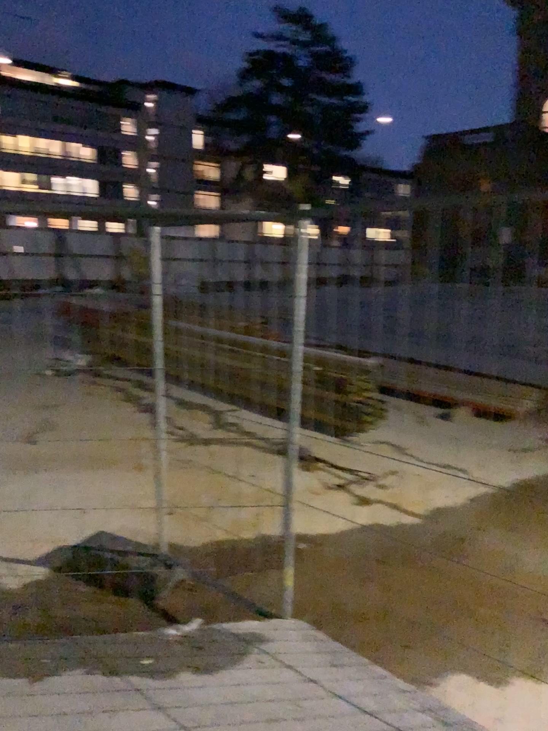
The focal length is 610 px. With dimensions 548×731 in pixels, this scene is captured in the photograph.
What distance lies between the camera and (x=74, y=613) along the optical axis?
2801 millimetres

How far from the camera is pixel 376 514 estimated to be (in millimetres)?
4227

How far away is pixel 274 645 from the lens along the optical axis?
240 centimetres

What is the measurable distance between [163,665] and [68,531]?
1762 millimetres

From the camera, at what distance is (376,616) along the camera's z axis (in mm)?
3027

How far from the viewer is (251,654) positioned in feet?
7.74

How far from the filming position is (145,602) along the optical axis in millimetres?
3059

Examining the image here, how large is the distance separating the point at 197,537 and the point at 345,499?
1.16 metres

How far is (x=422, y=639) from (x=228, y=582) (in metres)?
1.07

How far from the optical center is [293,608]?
10.3ft

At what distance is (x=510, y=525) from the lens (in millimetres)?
4129

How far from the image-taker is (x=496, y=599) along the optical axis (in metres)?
3.22

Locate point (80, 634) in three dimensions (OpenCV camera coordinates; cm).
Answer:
(-83, 118, 260)

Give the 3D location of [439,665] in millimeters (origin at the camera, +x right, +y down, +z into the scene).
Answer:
(735, 1357, 2674)

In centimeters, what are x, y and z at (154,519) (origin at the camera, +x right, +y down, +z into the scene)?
(-77, 106, 395)
